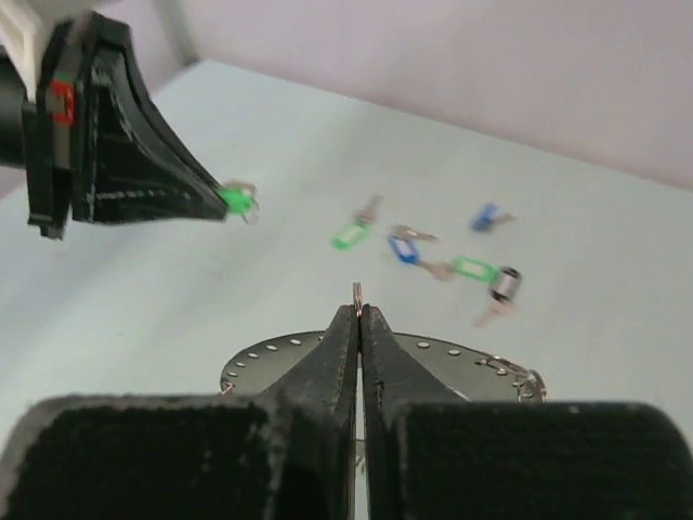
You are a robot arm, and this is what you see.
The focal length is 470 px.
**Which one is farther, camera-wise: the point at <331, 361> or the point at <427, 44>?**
As for the point at <331, 361> and the point at <427, 44>, the farther away is the point at <427, 44>.

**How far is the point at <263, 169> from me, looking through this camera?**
In camera coordinates, the point at <263, 169> has a depth of 67.4cm.

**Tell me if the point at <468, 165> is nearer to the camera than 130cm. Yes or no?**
Yes.

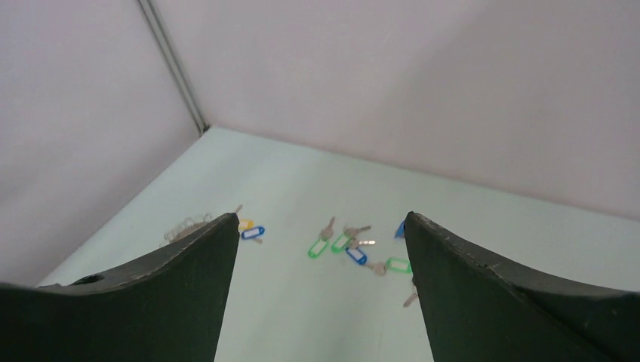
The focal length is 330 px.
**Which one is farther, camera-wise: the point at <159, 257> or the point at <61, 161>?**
As for the point at <159, 257> and the point at <61, 161>, the farther away is the point at <61, 161>.

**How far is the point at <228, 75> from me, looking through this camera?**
In camera coordinates, the point at <228, 75> has a depth of 80.6cm.

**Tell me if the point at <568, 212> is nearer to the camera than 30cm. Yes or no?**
No.

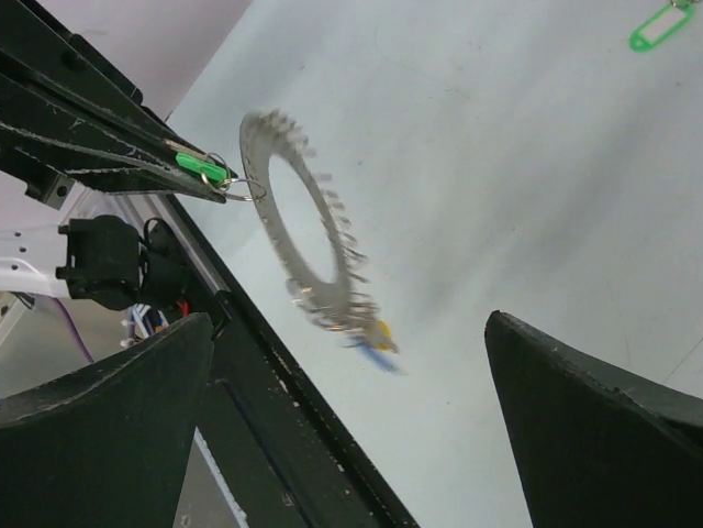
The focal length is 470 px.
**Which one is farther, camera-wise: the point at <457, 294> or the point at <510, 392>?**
As for the point at <457, 294> and the point at <510, 392>, the farther away is the point at <457, 294>.

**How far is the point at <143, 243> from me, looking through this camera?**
In camera coordinates, the point at <143, 243> has a depth of 53.3cm.

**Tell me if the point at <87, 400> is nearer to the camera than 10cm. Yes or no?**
Yes.

